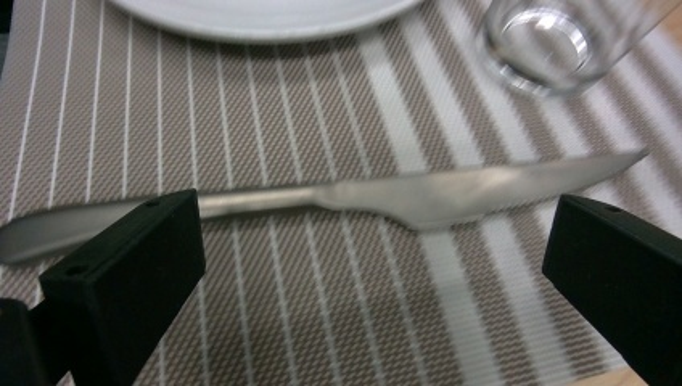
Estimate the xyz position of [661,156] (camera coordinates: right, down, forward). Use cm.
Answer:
(13.1, -1.5, 14.2)

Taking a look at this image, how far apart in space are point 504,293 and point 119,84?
171 millimetres

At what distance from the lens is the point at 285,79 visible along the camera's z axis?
151 mm

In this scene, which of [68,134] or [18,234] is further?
[68,134]

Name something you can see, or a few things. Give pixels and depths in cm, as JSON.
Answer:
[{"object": "striped placemat", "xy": [322, 307], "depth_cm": 11.4}, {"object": "silver table knife", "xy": [419, 193], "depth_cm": 12.7}]

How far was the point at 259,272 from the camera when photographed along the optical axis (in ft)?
0.39

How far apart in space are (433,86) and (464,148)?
3.3cm

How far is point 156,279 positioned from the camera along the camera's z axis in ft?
0.22

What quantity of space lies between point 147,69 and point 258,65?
0.156 ft

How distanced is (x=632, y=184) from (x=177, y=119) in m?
0.18

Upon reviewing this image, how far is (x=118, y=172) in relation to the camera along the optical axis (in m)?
0.13

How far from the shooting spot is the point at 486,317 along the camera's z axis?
0.374ft

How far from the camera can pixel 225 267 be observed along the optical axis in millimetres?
118

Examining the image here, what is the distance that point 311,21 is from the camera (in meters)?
0.15

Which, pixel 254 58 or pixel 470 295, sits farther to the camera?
pixel 254 58

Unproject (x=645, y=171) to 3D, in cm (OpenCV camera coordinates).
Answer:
(12.2, -0.9, 13.9)

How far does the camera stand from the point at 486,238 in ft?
0.41

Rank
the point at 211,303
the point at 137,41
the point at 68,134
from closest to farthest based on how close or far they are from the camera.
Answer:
the point at 211,303, the point at 68,134, the point at 137,41
